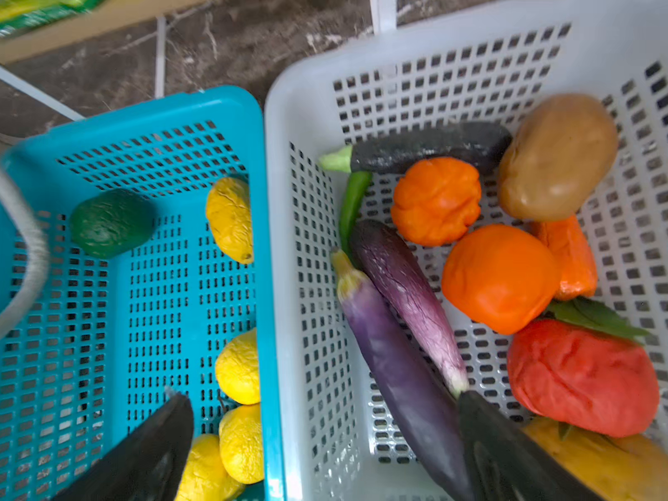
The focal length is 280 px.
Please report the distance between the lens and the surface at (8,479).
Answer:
about 22.0 centimeters
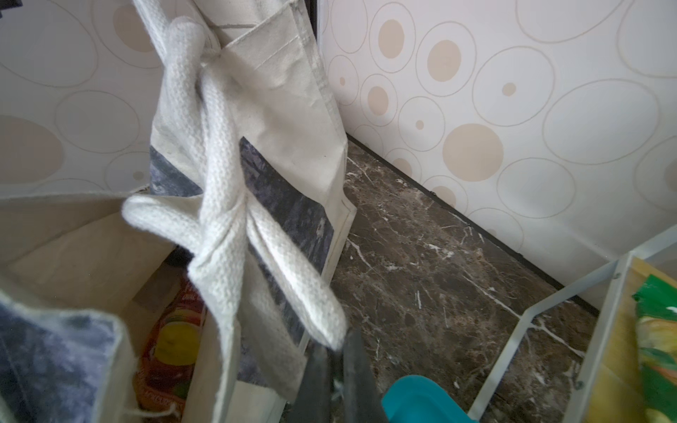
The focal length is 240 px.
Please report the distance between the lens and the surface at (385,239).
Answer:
about 42.3 centimeters
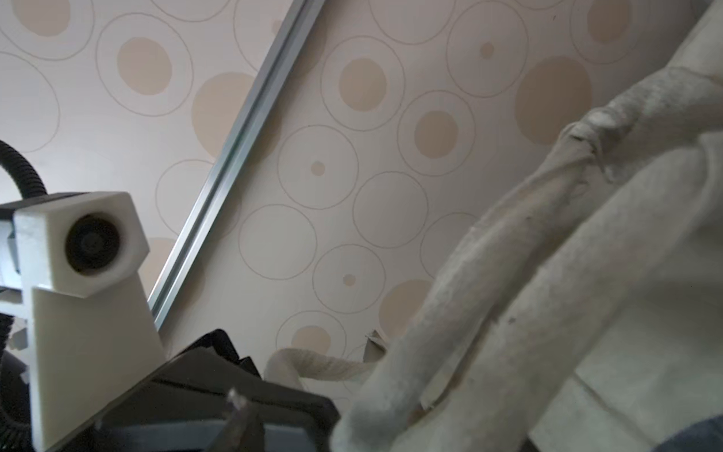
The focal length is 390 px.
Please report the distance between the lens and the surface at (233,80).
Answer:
about 44.5 centimeters
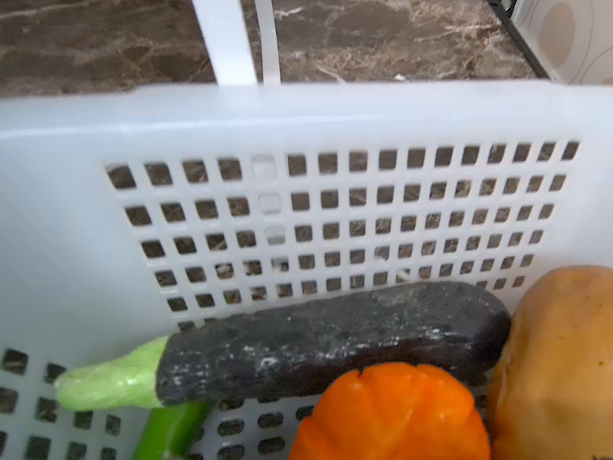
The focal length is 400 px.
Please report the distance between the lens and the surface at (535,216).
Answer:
about 15.5 centimeters
